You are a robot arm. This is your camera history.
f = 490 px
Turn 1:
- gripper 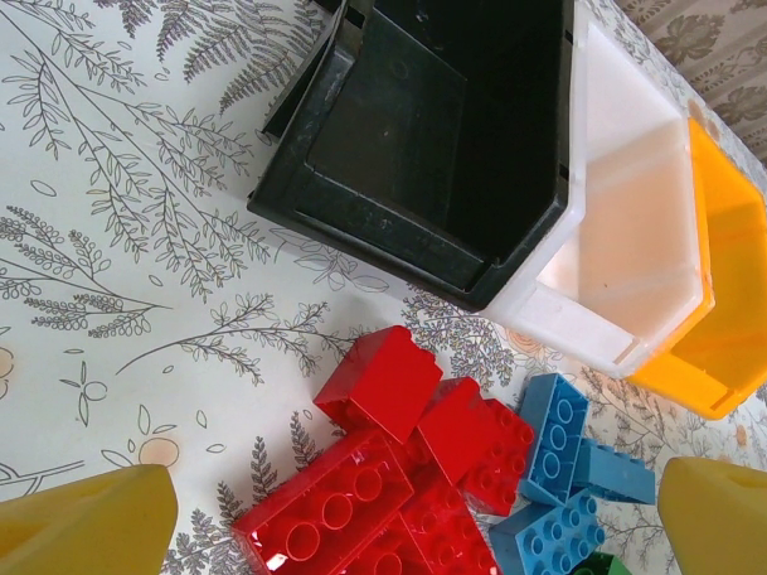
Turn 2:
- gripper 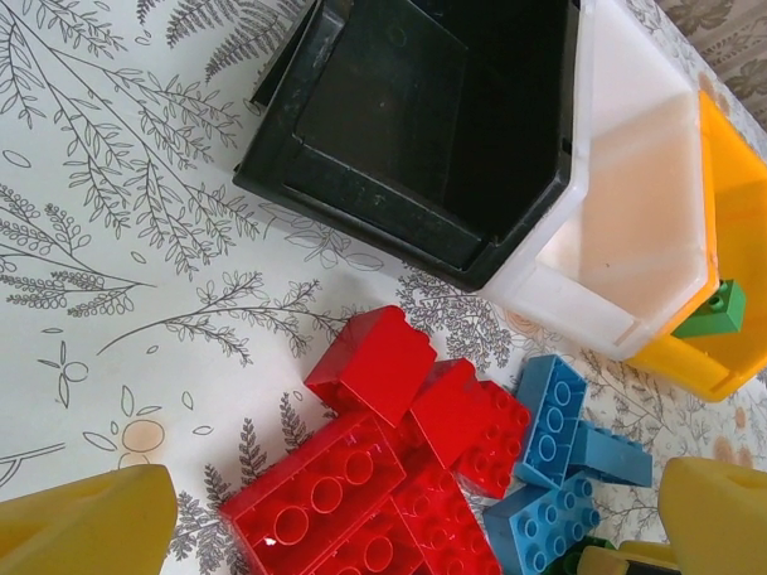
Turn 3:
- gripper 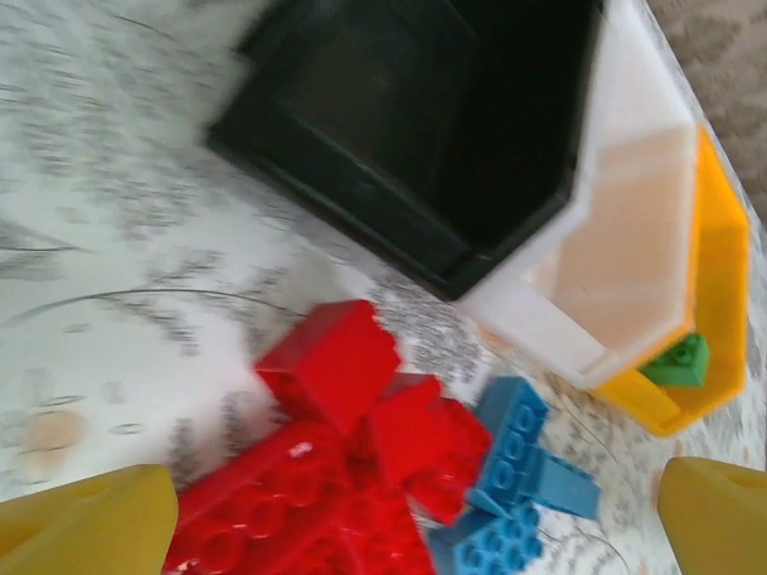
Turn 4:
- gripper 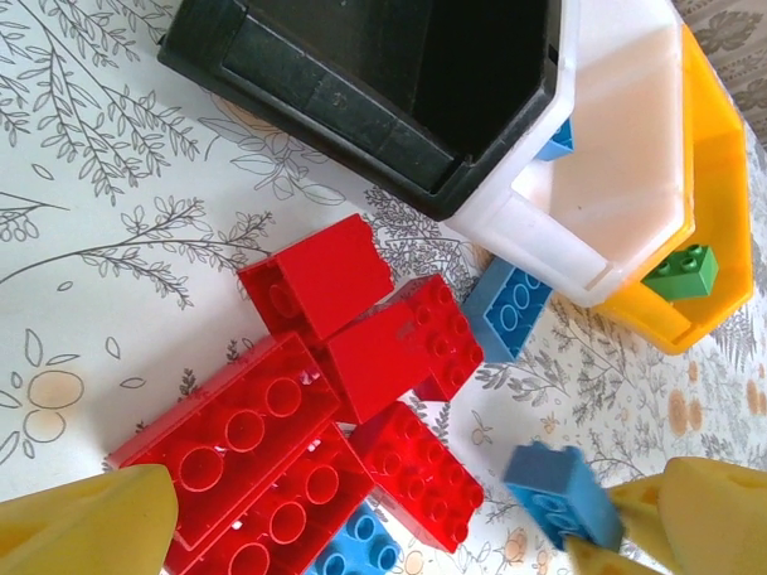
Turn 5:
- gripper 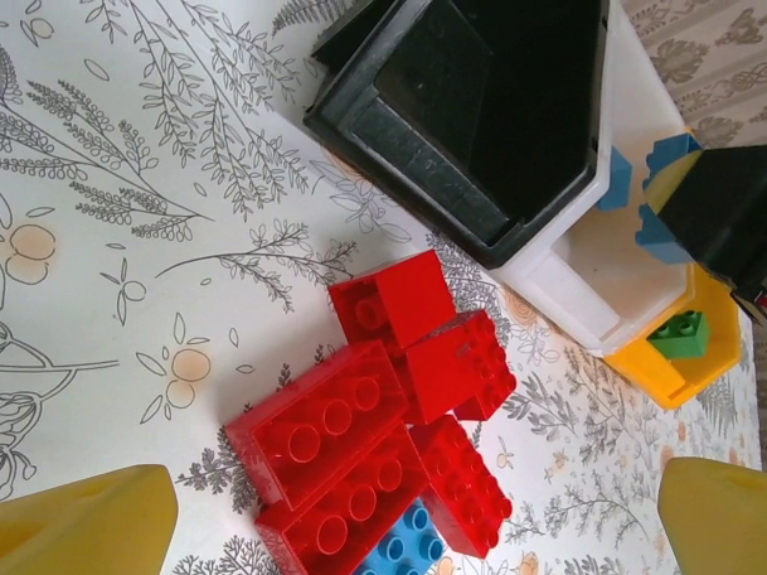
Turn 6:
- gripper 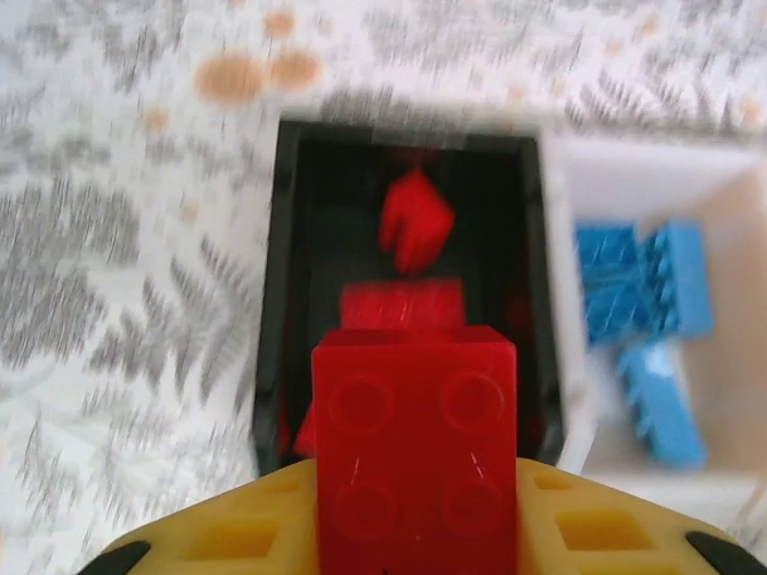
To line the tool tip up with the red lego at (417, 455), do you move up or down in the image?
up
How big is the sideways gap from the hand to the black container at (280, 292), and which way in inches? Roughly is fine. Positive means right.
-2
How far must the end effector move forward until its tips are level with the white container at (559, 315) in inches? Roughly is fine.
4
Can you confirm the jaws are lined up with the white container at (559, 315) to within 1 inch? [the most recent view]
no
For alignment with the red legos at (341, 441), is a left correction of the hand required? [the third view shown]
yes
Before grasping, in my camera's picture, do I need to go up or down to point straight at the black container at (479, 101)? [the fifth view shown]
up
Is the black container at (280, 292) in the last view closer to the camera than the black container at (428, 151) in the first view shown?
yes
